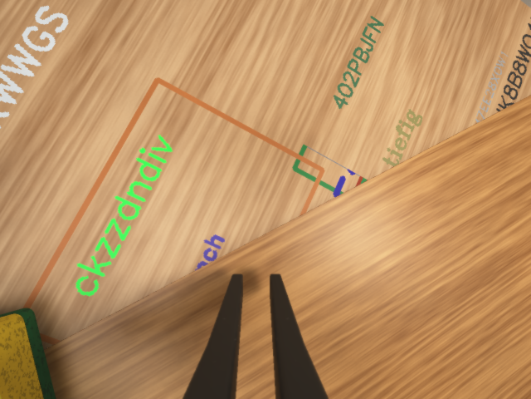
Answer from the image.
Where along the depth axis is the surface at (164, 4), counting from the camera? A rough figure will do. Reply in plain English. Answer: The surface at (164, 4) lies at roughly 0.13 m from the camera.
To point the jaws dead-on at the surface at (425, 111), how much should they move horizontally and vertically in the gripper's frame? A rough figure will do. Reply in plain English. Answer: To center the surface at (425, 111) on the tool axis, the gripper moves 0.10 m right and 0.07 m up.
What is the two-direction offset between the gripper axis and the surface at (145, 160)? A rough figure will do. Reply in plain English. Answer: The lateral and vertical move bringing the gripper in line with the surface at (145, 160) is 0.05 m left and 0.05 m up.
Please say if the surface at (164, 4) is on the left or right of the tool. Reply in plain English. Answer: For alignment with the surface at (164, 4), the direction of travel is left.
